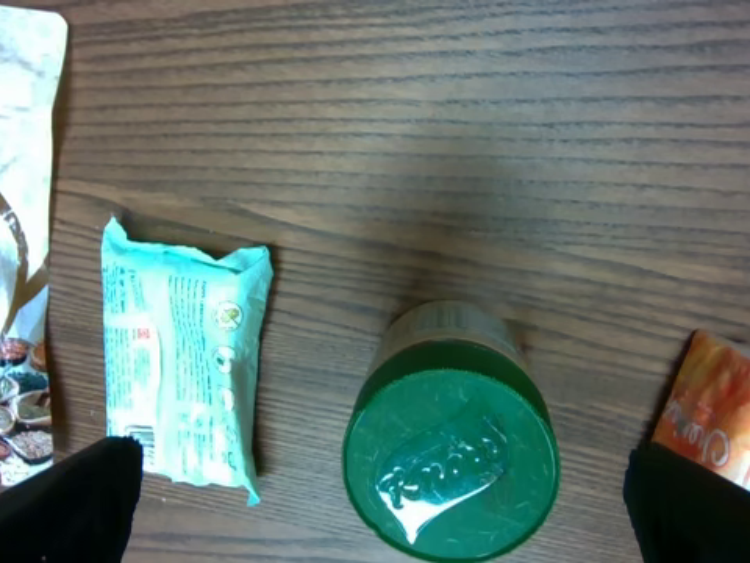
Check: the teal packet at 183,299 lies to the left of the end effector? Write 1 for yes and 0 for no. 1
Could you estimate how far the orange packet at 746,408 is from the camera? Its depth is about 171 mm.
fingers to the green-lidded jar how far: 61 mm, roughly.
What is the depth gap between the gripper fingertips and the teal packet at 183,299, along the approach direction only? Roughly 119 mm ahead of the tips.
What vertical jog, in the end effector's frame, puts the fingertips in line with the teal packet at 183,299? Go 25 mm down.
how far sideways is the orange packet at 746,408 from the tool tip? Probably 122 mm right.
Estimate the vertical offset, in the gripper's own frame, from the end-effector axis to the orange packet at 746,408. Move 40 mm down.
